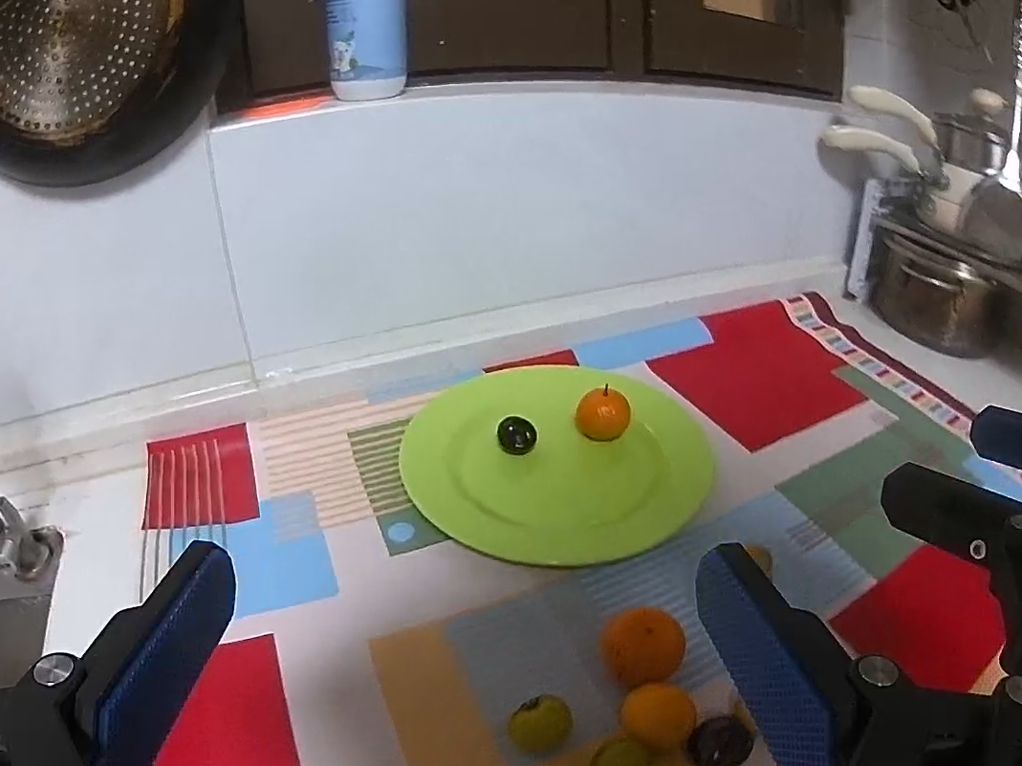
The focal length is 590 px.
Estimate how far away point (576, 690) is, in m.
0.26
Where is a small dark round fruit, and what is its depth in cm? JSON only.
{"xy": [719, 746], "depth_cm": 20.5}
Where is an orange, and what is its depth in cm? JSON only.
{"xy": [644, 638], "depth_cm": 25.1}
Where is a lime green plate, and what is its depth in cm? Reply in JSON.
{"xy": [565, 504], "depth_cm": 37.9}
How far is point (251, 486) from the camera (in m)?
0.41
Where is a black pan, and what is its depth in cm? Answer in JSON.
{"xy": [108, 55], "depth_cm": 27.1}
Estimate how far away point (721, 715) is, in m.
0.24
